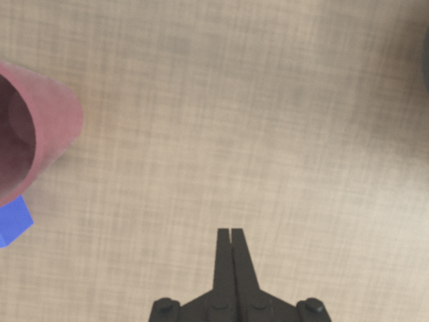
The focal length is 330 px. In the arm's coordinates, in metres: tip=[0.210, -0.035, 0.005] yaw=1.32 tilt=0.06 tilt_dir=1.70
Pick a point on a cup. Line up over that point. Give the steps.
Cup: at (18, 129)
Going straight down, the gripper lands at: (217, 193)
Gap right in the image ≈ -0.123 m
Gap up in the image ≈ 0.044 m
Image right, in the arm's axes = (cos(yaw), sin(yaw)) = (cos(1.32), sin(1.32)) = (0.248, 0.969)
Image up, in the arm's axes = (-sin(yaw), cos(yaw)) = (-0.969, 0.248)
Move = gap right · image right + gap up · image up = -0.123 · (0.248, 0.969) + 0.044 · (-0.969, 0.248) = (-0.073, -0.108) m
Target = tip + move = (0.210, -0.035) + (-0.073, -0.108) = (0.137, -0.143) m
Distance to move = √((-0.073)² + (-0.108)²) = 0.130 m
Lined up before moving (within 0.02 m)? 0.130 ≥ 0.02, so no
